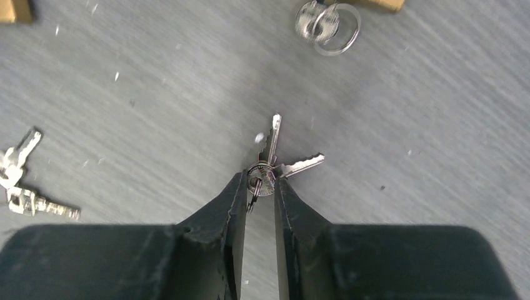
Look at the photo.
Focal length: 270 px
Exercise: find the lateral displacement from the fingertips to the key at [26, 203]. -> 5.5 inches to the left
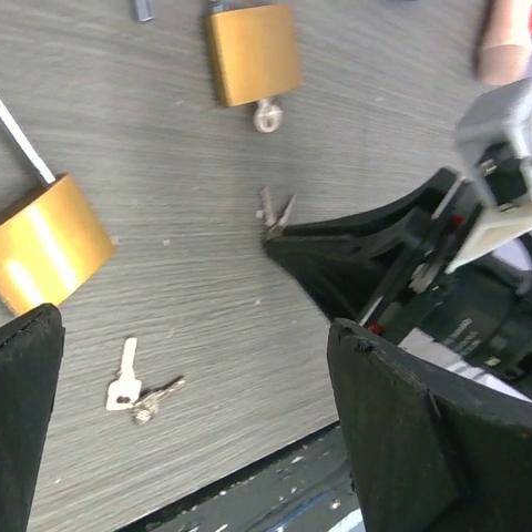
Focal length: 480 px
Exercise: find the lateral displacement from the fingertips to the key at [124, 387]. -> 1.7 inches to the left
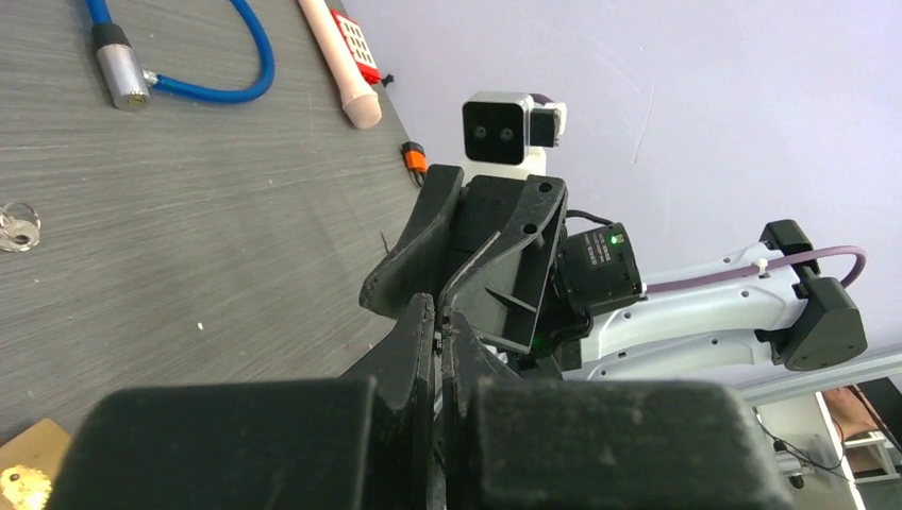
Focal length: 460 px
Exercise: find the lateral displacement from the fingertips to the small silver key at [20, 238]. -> 9.3 inches to the left
